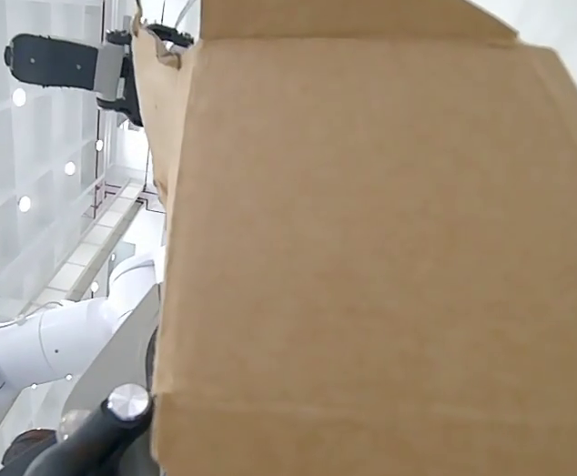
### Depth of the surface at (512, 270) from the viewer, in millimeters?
About 69 mm.

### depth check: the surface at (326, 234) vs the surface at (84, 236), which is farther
The surface at (84, 236).

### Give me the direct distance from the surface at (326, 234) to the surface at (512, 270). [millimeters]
About 28 mm.

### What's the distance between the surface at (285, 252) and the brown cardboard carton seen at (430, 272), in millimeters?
About 21 mm.

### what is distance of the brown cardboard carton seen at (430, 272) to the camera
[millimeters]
About 68 mm.

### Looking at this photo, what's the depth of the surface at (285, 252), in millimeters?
About 67 mm.

